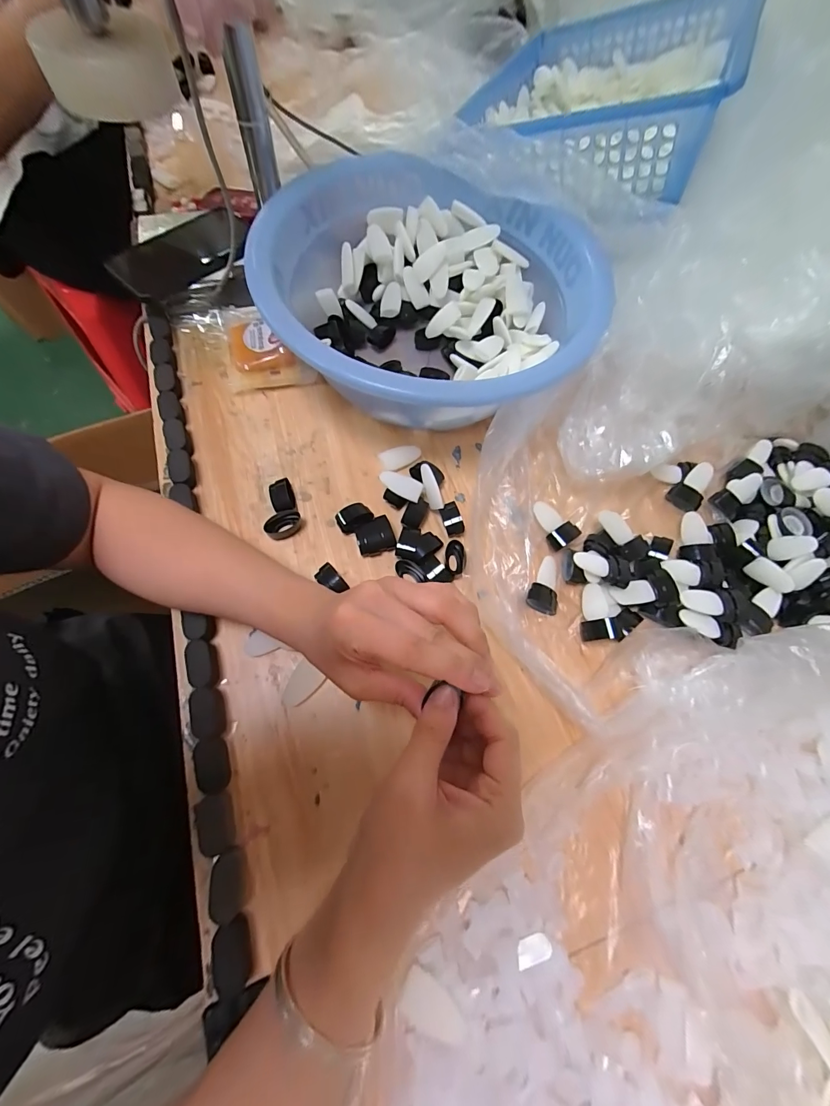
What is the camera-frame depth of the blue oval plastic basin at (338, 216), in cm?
41.9
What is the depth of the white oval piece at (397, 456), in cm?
40.9
